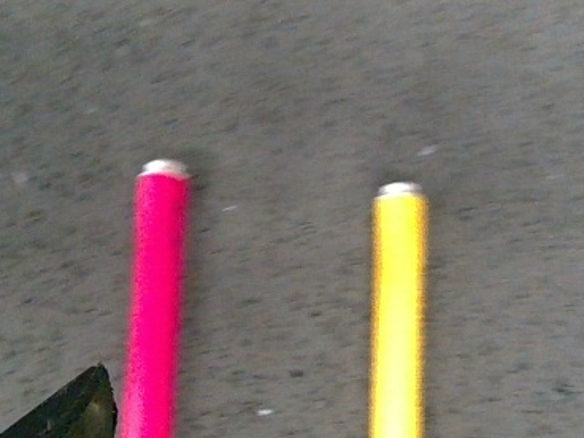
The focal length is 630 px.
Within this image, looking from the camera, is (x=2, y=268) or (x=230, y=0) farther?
(x=230, y=0)

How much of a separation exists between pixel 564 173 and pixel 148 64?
6.16 inches

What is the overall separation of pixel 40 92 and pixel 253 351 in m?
0.117

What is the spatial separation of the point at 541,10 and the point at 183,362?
0.615ft

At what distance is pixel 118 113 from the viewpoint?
0.742 ft

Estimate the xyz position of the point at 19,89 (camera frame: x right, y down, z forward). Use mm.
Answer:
(-96, -45, 226)

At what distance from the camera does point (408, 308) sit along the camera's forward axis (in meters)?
0.209

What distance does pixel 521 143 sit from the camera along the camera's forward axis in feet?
0.761

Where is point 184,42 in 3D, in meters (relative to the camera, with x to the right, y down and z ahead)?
(-0.039, -0.064, 0.233)

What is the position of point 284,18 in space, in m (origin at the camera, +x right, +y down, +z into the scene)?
(-0.003, -0.074, 0.237)

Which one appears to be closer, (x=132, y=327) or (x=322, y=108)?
(x=132, y=327)

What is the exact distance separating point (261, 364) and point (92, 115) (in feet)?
0.344

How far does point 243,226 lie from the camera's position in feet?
0.724

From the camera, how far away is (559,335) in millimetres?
219

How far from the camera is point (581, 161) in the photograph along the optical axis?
0.232m

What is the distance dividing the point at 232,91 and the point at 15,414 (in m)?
0.132

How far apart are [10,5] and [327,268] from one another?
0.485 feet

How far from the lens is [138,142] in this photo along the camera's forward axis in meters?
0.224

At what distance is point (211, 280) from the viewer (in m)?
0.217

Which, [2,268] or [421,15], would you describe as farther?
[421,15]

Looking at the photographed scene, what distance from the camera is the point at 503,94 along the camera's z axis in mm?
235
